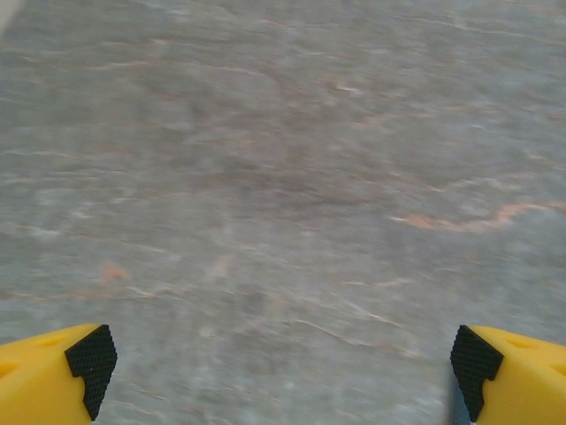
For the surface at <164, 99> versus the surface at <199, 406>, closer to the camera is the surface at <199, 406>.
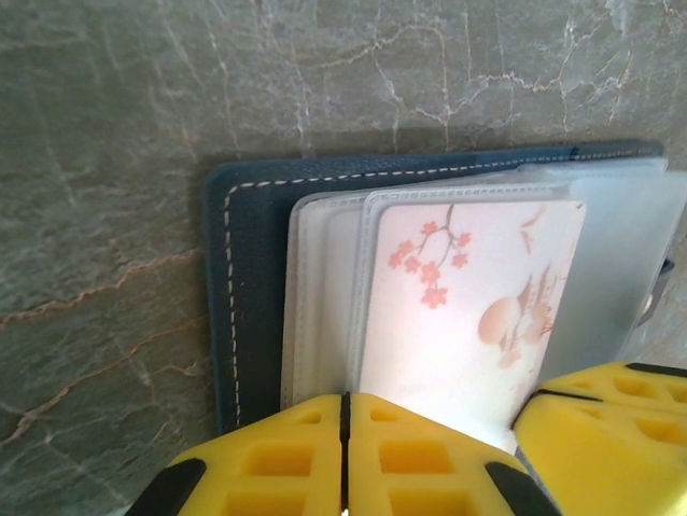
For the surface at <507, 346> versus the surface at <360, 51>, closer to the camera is the surface at <360, 51>.
